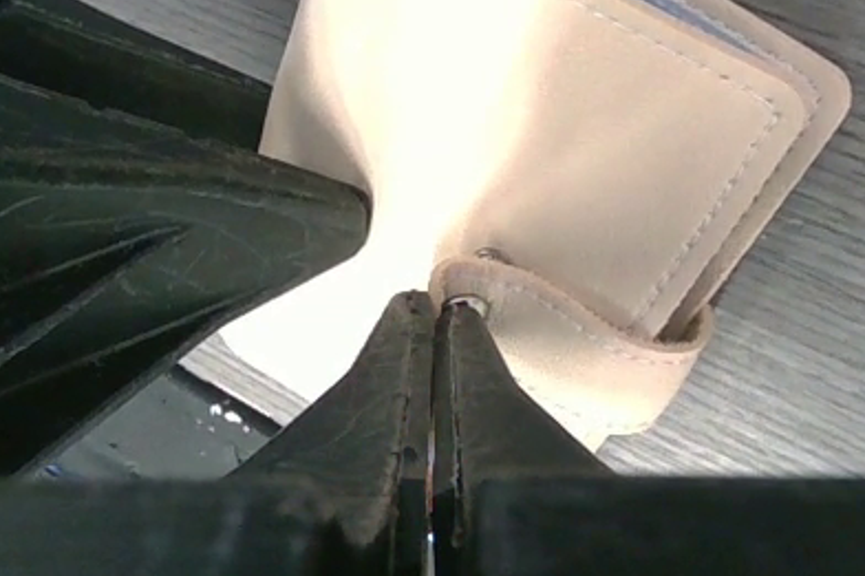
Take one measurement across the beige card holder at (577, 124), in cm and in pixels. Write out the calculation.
True size ≈ 7.4 cm
Opposite edges: (283, 63), (708, 311)
Size in the image = √((708 - 283)² + (311 - 63)²) = 492 px
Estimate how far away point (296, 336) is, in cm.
18.0
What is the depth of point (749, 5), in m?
0.129
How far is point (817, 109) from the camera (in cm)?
12.7
